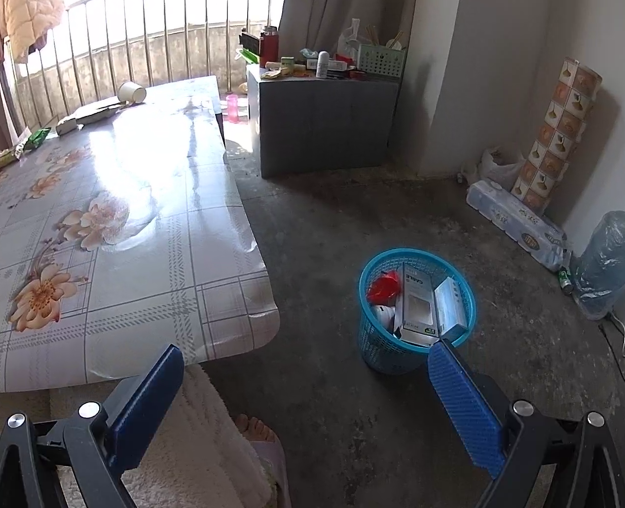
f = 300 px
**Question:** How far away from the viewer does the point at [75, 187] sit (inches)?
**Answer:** Estimated at 13 in.

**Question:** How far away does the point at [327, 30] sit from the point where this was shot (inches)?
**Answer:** Around 43 in.

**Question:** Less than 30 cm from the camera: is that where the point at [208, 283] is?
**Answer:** Yes

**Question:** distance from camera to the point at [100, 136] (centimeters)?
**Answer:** The camera is 45 cm from the point at [100, 136].

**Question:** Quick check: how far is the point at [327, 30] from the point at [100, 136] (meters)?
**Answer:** About 1.10 m, straight-line.

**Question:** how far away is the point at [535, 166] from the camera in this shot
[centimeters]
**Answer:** Its depth is about 101 cm.

